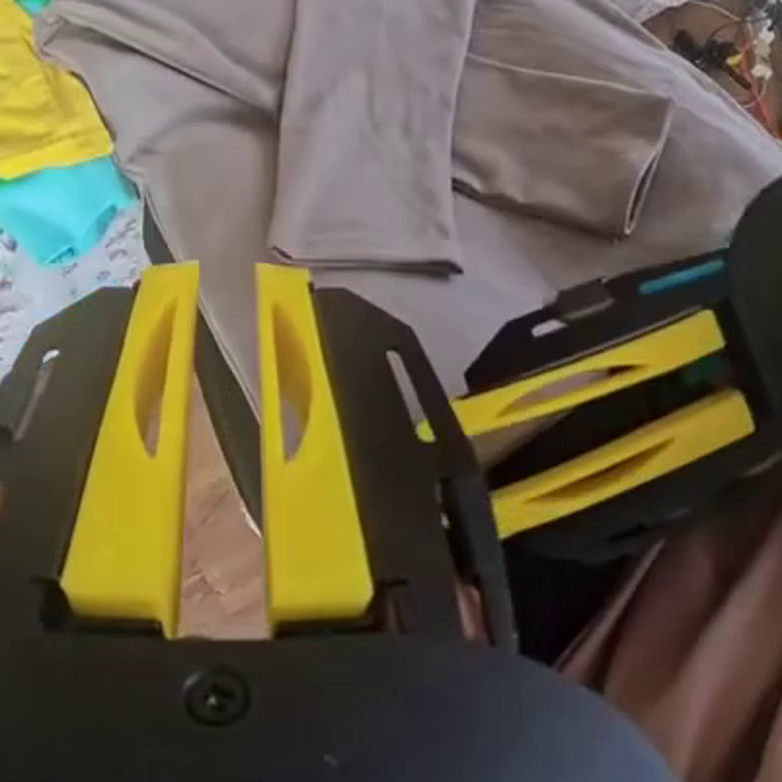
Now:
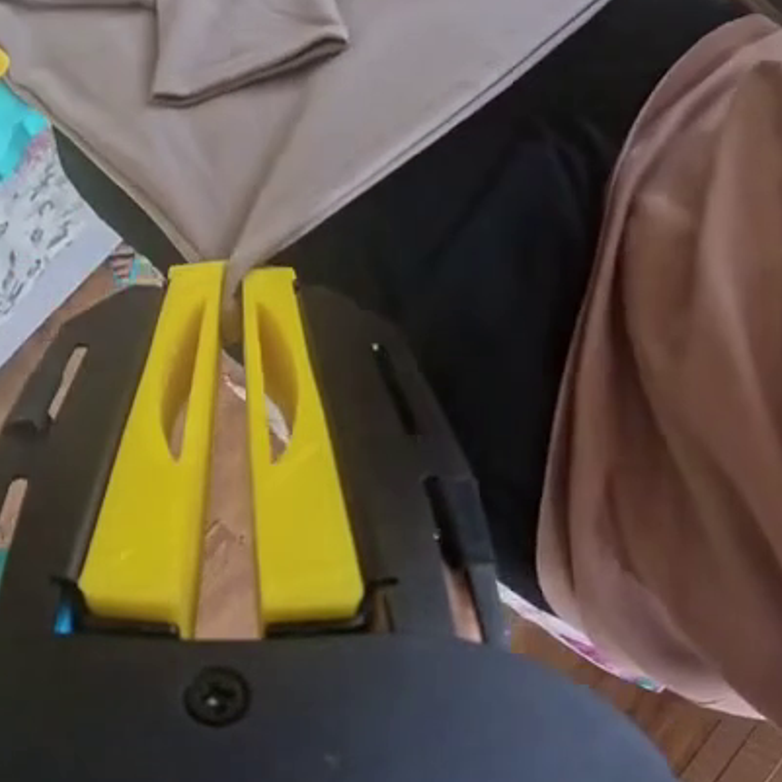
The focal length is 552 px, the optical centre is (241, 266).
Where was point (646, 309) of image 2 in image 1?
[643, 655]
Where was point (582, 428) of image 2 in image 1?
hidden
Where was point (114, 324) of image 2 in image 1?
on the gripper
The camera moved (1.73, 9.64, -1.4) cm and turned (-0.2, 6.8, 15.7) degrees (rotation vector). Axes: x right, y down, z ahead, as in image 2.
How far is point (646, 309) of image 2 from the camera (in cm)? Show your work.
In image 1: (643, 655)
Lens distortion: too large to triangulate
Depth ≈ 19.7 cm
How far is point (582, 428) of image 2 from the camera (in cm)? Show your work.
In image 1: hidden, so can't triangulate
Depth ≈ 21.1 cm
